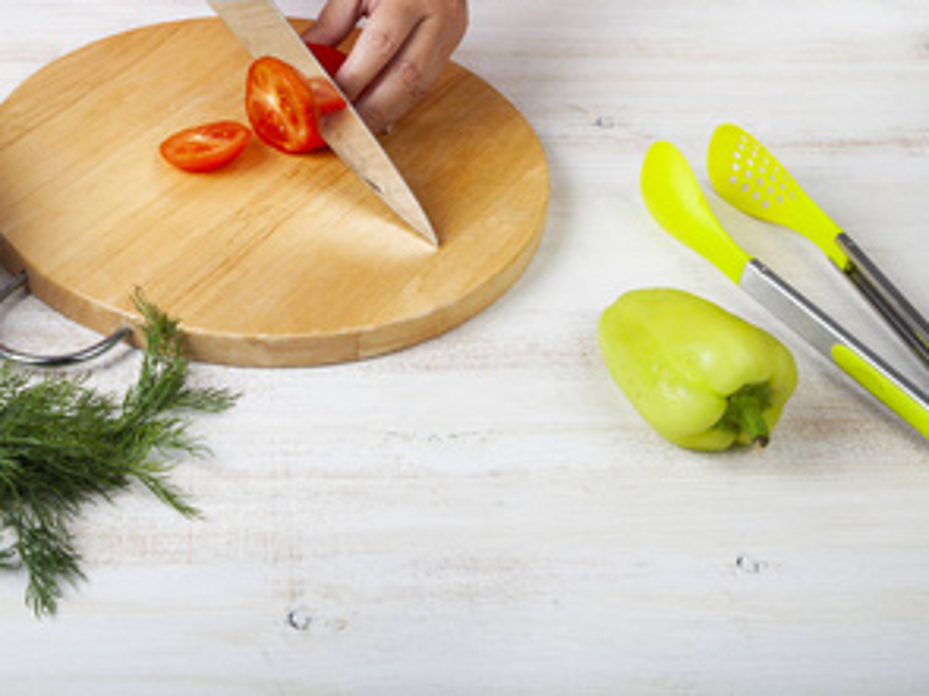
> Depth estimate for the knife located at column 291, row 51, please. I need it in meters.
1.148m
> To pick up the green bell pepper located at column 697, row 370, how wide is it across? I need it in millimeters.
68mm
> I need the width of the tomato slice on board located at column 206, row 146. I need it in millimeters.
24mm
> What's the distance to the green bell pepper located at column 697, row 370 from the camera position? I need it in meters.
0.964m
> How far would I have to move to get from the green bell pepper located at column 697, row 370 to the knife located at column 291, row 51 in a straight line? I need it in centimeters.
32.0cm
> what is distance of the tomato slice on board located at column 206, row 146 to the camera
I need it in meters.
1.140m
